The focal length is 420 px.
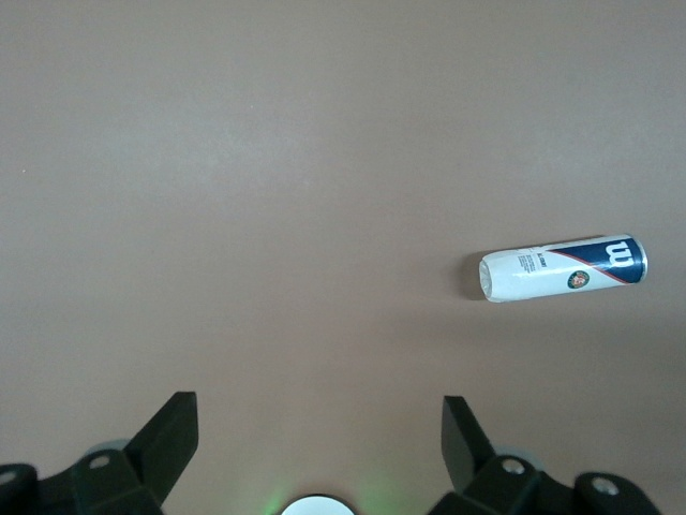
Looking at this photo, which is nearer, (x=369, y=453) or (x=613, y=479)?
(x=613, y=479)

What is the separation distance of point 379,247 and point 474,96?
0.262 m

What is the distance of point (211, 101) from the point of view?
616 millimetres

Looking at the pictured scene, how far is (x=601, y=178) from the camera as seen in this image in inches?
24.49

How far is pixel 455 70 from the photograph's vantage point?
602 mm

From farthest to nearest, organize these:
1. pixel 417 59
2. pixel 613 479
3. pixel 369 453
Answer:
pixel 369 453 > pixel 417 59 > pixel 613 479

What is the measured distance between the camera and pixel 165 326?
2.204ft

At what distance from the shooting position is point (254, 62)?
60.6cm

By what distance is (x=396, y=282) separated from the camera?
652 millimetres

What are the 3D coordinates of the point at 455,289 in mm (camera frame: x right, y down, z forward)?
(171, 42, 652)

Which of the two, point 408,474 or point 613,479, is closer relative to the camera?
point 613,479

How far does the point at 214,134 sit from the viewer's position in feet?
2.046

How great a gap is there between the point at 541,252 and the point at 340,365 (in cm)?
35.0

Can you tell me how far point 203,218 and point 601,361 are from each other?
0.676m

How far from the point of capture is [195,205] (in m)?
0.640

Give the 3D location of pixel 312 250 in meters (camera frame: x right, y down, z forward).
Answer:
(-0.052, -0.018, 0.647)

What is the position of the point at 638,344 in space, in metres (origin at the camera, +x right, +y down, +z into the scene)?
(0.470, 0.133, 0.662)

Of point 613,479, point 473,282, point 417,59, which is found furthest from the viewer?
point 473,282

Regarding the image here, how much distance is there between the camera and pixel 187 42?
0.603 metres

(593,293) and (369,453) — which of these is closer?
(593,293)

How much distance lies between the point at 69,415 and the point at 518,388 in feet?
2.475

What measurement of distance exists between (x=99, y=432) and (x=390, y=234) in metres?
0.597

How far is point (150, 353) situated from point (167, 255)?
16.7cm
